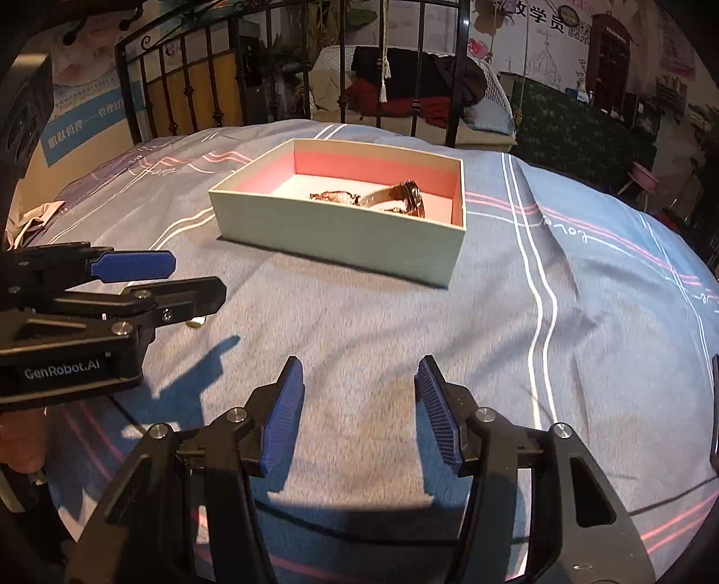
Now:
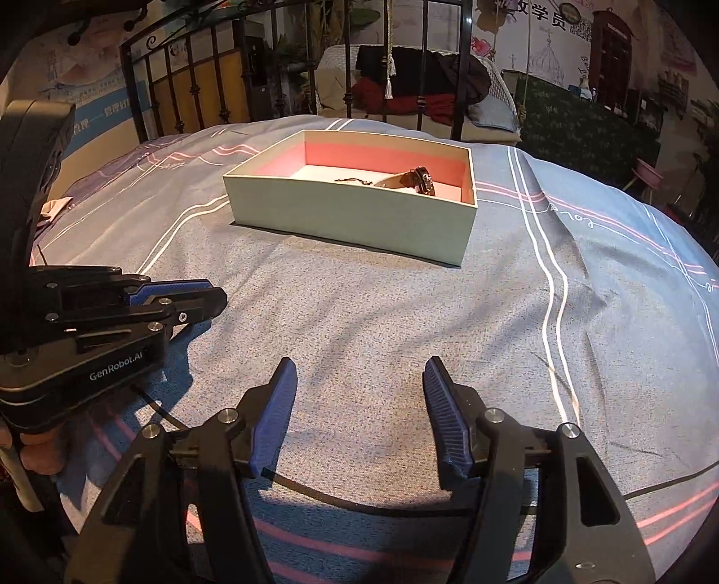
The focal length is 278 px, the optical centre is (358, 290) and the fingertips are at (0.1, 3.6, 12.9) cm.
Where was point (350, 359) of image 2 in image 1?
[331, 388]
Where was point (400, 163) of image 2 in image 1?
[391, 173]
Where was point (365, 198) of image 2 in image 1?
[350, 218]
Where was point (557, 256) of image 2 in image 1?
[548, 276]
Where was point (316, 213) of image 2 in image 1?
[301, 232]
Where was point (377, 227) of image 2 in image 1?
[364, 247]
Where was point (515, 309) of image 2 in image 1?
[501, 335]
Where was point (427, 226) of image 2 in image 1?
[415, 247]
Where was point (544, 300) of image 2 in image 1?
[532, 325]
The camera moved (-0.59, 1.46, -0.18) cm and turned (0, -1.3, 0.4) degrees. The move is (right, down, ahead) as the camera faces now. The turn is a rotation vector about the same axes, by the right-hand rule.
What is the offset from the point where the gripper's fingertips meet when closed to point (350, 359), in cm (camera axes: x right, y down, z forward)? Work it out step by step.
In image 1: (331, 388)
Lens distortion: too large to triangulate
Depth ~ 13.2 cm
Right of the camera = (x - centre x) * depth / focal length = (350 - 358) * 13.2 / 278 = -0.4 cm
Down from the camera = (y - centre y) * depth / focal length = (359 - 290) * 13.2 / 278 = 3.3 cm
From the fingertips = (right, down, depth) - fingertips = (-0.4, 3.3, 13.2) - (0.1, 3.6, 12.9) = (-0.5, -0.3, 0.3) cm
Would the fingertips close on that exact spot? yes
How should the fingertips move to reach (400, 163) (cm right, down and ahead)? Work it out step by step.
In image 1: (391, 173)
Lens distortion: too large to triangulate
Depth ~ 28.8 cm
Right of the camera ~ 4.8 cm
Down from the camera ~ -14.4 cm
From the fingertips = (right, down, depth) - fingertips = (4.8, -14.4, 28.8) - (0.1, 3.6, 12.9) = (4.7, -18.0, 15.9) cm
Would the fingertips close on that exact spot? no
